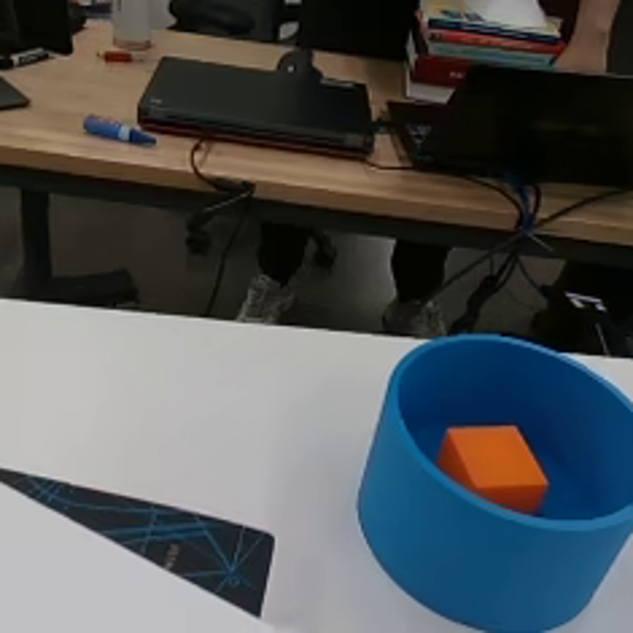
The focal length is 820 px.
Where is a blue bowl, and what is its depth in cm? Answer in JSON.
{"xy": [483, 545], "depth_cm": 46.2}
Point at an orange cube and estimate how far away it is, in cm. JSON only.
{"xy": [496, 467], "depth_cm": 52.6}
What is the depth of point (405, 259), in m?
2.05
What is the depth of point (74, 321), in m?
0.69
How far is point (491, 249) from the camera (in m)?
1.22
